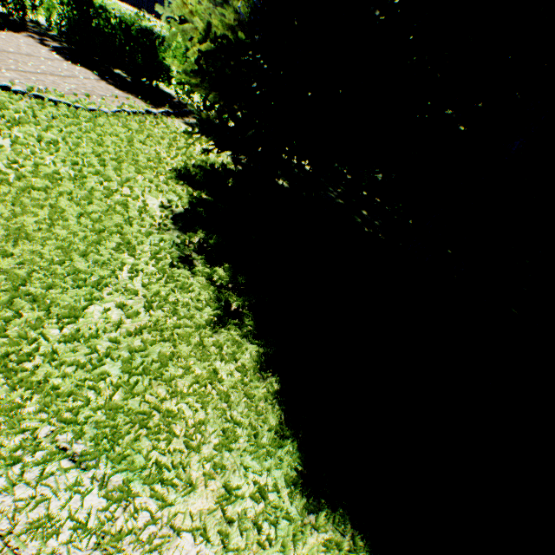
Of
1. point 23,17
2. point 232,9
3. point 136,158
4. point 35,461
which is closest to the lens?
point 35,461

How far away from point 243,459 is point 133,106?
29.0 ft

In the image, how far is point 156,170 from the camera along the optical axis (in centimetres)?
538

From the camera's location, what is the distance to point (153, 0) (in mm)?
36594

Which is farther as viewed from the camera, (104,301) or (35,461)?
(104,301)

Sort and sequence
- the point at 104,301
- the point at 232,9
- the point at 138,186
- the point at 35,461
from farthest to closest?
the point at 232,9, the point at 138,186, the point at 104,301, the point at 35,461

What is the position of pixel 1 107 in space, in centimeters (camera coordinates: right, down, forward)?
(-507, -311, 510)

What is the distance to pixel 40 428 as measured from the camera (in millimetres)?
2004

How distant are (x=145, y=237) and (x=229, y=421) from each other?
105 inches

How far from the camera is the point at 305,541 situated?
6.69 ft

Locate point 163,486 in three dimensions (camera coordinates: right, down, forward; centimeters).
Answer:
(-81, 149, 198)

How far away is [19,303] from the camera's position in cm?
257

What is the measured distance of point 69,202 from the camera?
3.85 m

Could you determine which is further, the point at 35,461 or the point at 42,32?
the point at 42,32

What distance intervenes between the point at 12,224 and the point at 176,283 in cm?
196

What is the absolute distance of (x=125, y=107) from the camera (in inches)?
292

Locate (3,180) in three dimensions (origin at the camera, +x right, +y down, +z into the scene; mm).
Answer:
(-3624, -1277, 3664)

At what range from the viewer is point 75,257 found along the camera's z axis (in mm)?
3146

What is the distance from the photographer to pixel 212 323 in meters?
3.22

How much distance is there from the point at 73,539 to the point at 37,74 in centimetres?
991

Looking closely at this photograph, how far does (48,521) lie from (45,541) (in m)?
0.10

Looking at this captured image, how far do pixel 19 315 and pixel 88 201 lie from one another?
6.76ft

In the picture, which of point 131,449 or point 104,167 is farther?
point 104,167
